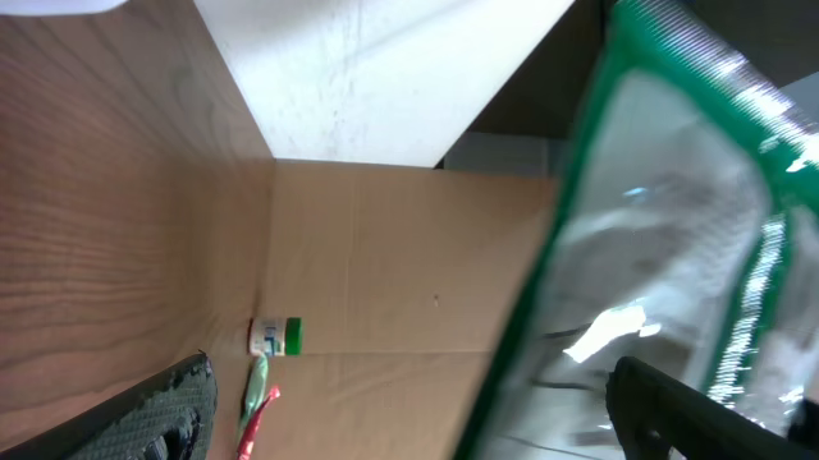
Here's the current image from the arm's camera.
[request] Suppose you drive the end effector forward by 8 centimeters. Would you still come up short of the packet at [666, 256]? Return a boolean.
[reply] false
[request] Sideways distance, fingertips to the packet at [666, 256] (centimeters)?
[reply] About 8.1 centimeters right.
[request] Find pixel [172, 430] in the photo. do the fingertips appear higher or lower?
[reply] The fingertips are higher in the photo.
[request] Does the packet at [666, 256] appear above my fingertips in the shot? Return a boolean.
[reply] True.
